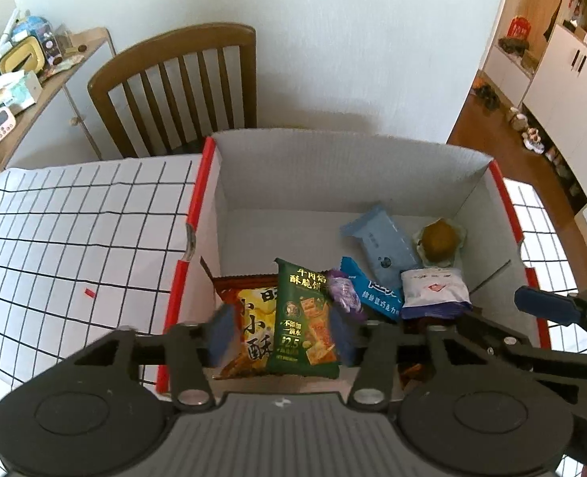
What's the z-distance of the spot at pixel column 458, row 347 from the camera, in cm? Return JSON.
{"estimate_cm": 8.0}
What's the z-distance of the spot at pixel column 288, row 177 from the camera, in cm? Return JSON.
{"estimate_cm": 28.4}
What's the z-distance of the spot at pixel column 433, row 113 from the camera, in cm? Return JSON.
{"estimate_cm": 102.9}
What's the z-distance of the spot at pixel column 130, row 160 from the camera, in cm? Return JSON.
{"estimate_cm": 36.9}
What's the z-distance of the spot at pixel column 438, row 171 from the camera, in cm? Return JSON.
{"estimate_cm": 26.8}
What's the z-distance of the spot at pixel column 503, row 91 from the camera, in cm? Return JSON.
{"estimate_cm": 185.9}
